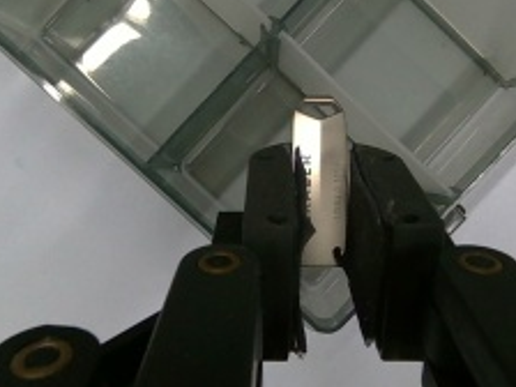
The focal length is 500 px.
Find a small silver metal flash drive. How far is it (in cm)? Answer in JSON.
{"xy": [319, 116], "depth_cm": 10.4}
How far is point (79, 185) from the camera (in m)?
0.165
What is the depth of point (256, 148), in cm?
16.7
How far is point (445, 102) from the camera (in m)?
0.168
